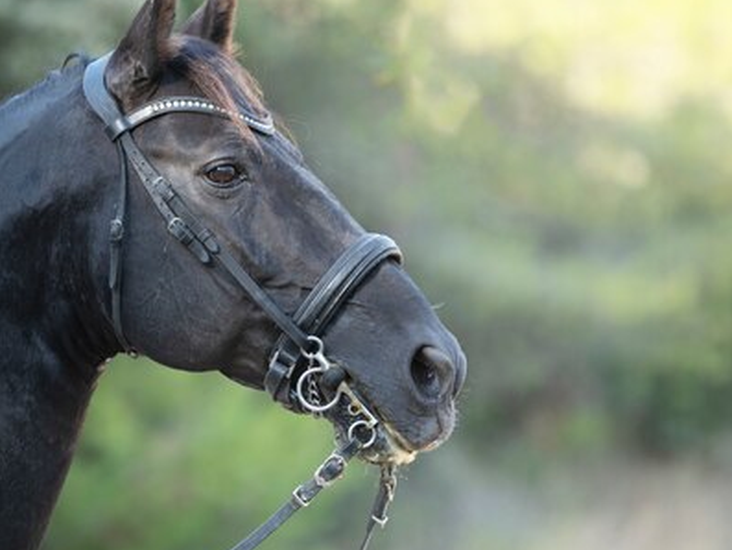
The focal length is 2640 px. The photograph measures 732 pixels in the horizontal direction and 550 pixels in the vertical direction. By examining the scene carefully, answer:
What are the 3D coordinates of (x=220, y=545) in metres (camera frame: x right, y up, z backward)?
(-1.11, -2.06, -20.12)

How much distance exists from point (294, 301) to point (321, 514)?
1716 cm

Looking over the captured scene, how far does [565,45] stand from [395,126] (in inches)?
424

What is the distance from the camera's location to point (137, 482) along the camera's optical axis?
19.3 m

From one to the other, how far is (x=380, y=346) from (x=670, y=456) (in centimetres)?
3227

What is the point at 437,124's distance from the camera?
22753 mm

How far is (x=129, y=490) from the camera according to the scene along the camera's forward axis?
19171mm

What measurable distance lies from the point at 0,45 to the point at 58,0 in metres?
0.44

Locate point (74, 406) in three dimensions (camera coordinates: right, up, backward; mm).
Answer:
(-684, -310, -6186)

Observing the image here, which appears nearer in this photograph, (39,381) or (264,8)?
(39,381)

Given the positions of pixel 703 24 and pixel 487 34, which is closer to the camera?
pixel 487 34

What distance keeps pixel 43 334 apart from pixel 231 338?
44 cm

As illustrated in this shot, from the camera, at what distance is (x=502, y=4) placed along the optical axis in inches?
1223

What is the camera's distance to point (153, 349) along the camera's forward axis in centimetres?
603

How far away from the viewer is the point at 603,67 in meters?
36.2

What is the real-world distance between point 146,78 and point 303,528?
16.2m

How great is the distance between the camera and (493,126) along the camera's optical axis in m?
30.1

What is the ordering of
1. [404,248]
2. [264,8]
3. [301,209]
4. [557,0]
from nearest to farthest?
1. [301,209]
2. [264,8]
3. [404,248]
4. [557,0]

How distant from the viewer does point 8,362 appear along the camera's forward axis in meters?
6.02

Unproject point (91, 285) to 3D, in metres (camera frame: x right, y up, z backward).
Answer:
(-0.63, -0.02, -6.06)

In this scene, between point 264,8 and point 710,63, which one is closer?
point 264,8

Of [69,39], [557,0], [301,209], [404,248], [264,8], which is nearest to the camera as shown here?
[301,209]

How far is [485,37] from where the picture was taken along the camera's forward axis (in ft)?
100
